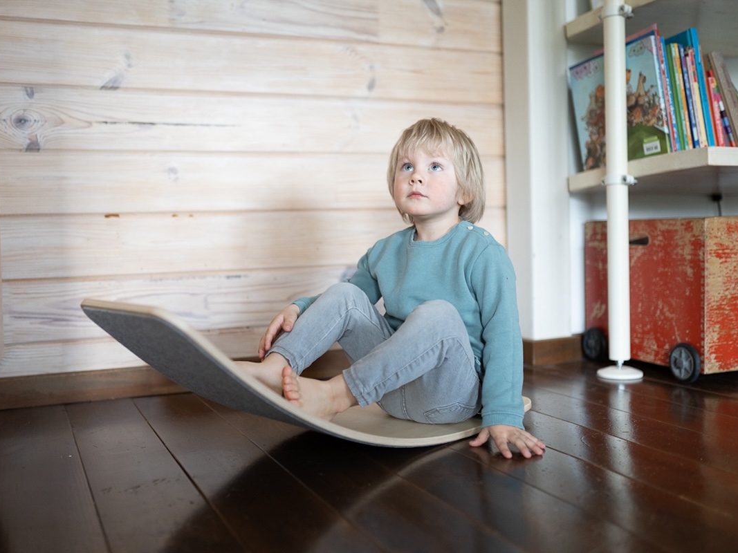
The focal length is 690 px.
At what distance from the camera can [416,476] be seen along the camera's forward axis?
91 centimetres

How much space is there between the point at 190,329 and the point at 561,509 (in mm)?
465

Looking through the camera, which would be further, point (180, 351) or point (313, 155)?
point (313, 155)

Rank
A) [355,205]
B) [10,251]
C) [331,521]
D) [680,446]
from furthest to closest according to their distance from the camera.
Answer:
1. [355,205]
2. [10,251]
3. [680,446]
4. [331,521]

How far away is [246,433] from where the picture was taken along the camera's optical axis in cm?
115

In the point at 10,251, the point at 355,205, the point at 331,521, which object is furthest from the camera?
the point at 355,205

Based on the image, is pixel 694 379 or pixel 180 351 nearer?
pixel 180 351

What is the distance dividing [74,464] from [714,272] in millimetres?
1302

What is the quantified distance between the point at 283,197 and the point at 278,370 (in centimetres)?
65

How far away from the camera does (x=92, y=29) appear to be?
4.70ft

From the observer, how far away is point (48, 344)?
4.69ft

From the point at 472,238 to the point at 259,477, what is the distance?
1.68 ft

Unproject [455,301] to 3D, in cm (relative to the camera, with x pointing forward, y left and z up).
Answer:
(113, -14, -4)

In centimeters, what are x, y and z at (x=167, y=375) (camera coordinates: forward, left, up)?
(99, 29, -14)

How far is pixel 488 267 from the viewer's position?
3.61ft

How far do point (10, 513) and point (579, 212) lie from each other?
1.46 meters

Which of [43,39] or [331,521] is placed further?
[43,39]

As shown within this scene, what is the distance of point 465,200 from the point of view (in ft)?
3.96

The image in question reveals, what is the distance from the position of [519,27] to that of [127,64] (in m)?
0.95

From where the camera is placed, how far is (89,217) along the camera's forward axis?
4.75 ft

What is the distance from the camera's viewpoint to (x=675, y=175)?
152 cm

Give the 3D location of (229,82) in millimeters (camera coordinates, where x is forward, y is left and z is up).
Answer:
(1545, 314, 438)

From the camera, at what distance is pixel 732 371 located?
1576mm
